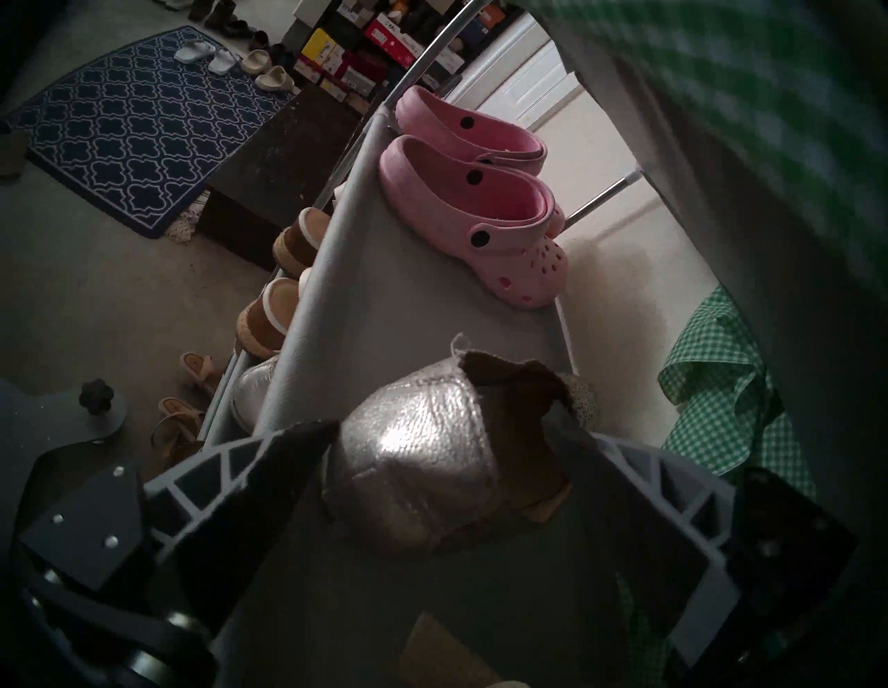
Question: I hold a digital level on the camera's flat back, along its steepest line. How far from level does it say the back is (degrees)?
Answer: 57°

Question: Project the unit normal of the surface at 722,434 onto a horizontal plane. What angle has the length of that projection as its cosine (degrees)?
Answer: 10°

